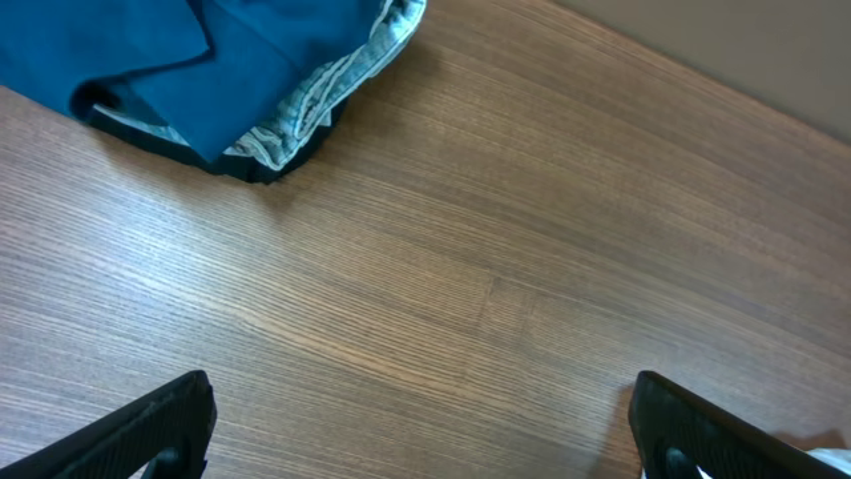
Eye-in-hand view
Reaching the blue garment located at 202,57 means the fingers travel 118 millimetres to the left, 59 millimetres up and 175 millimetres forward.
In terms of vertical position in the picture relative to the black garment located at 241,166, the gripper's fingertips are further down.
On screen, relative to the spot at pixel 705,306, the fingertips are lower.
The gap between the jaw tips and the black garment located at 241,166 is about 244 millimetres.
